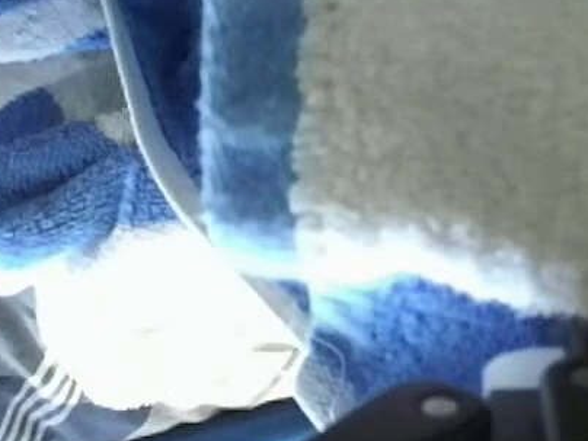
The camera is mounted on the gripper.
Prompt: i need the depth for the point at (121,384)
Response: about 76 centimetres

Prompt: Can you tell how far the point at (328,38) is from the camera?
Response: about 14 centimetres

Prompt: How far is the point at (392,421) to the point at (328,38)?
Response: about 5 centimetres

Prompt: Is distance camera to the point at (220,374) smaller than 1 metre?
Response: yes

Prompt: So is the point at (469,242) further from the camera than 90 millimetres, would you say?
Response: yes

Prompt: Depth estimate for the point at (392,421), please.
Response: about 12 centimetres

